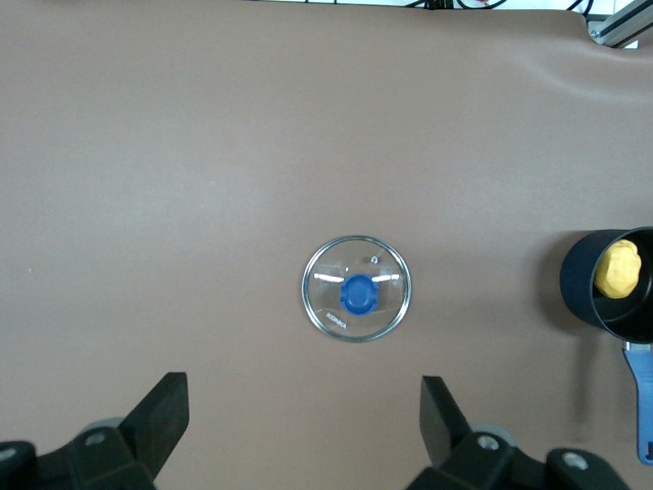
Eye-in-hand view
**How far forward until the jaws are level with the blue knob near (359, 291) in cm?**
~40.6 cm

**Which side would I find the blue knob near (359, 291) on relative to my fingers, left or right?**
right

